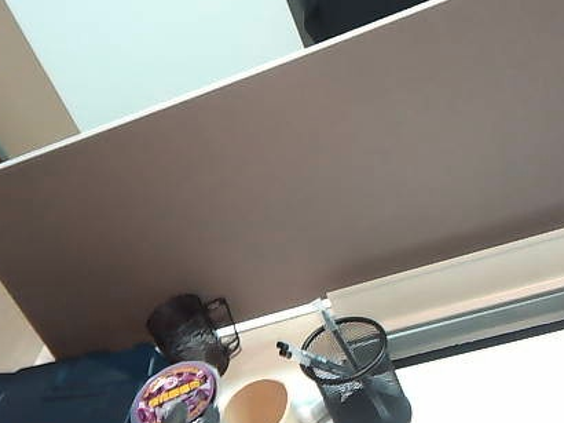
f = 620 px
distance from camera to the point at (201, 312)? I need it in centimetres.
80.8
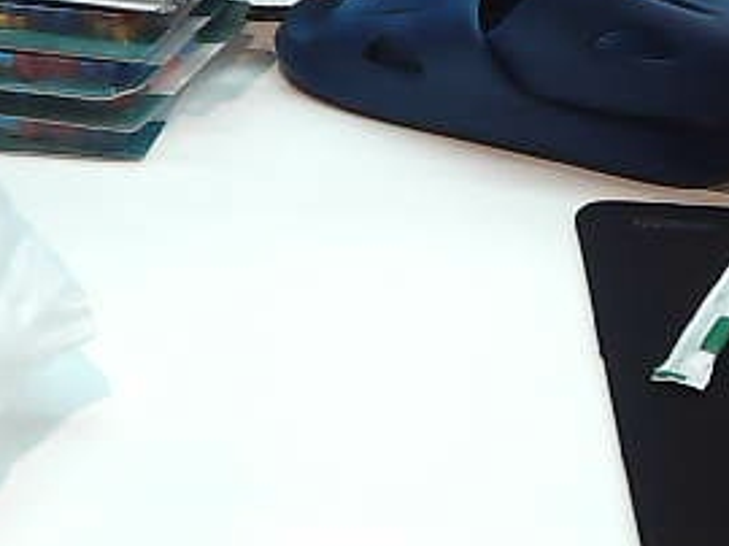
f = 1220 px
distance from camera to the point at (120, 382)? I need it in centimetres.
42.4
